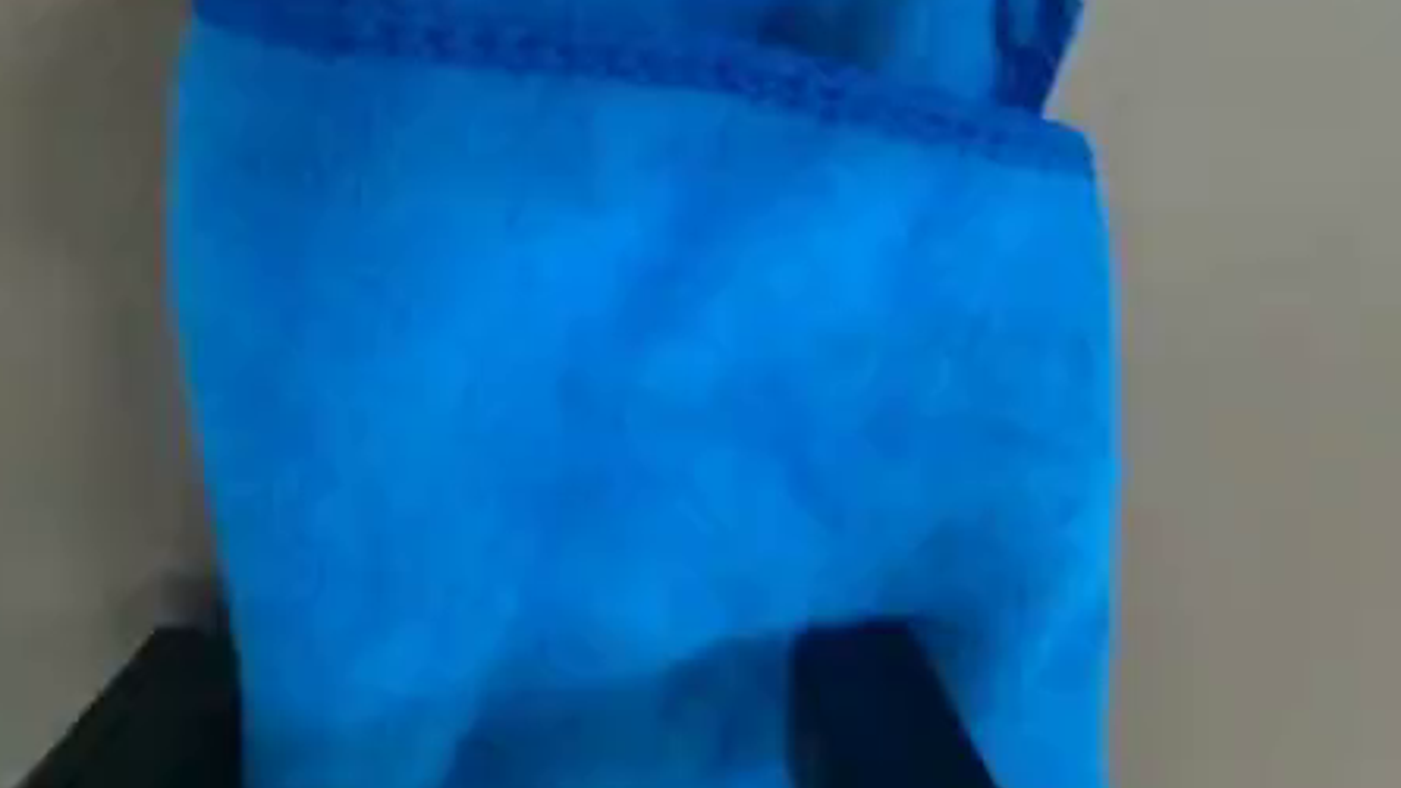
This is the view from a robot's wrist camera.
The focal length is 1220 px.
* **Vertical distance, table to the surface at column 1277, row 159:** 0.0 centimeters
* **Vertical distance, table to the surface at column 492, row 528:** 3.2 centimeters
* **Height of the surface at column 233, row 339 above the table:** 2.9 centimeters
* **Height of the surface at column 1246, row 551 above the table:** 0.0 centimeters
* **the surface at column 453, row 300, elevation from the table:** 3.2 centimeters
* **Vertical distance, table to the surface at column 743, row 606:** 3.2 centimeters
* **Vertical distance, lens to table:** 14.9 centimeters
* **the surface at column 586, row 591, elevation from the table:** 3.2 centimeters
